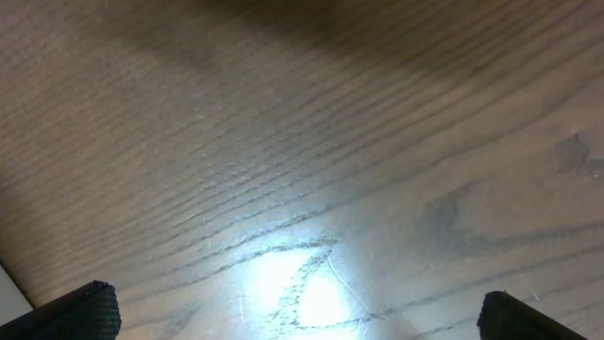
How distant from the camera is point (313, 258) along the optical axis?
8.02 inches

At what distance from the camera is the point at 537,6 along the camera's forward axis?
0.176m

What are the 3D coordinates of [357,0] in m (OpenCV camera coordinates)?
(0.025, -0.076, 0.175)

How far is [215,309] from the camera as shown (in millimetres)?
210

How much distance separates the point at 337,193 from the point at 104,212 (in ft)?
0.397

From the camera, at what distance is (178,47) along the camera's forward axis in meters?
0.180

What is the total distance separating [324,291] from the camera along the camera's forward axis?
0.683 feet

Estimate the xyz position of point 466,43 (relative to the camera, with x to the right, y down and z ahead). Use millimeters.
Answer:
(76, -58, 180)

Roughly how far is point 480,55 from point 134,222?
0.189 metres

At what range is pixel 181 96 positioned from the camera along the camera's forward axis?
0.606 feet

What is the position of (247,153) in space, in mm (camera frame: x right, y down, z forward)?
(-27, -8, 191)

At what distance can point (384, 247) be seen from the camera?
0.202m

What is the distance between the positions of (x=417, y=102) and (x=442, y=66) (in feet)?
0.064

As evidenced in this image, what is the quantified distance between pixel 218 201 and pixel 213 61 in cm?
6.8

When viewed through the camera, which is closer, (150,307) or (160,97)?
(160,97)

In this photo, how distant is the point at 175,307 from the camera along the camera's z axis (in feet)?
0.689

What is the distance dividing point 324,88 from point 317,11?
35 millimetres

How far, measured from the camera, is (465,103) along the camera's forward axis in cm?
18.6

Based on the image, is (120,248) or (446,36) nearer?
(446,36)

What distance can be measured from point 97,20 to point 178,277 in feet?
0.436
